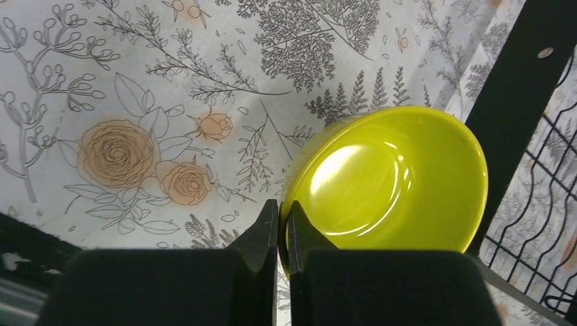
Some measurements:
In camera coordinates, the bowl @ (390, 179) has a depth of 180 millimetres.
Seen from the camera, pixel (475, 125) lies at a depth of 217 millimetres.
The photo places pixel (531, 65) at a depth of 205 millimetres.
The depth of pixel (556, 37) exceeds that of pixel (432, 165) by 34 millimetres.
From where the picture was taken, pixel (255, 185) is about 196 millimetres away.
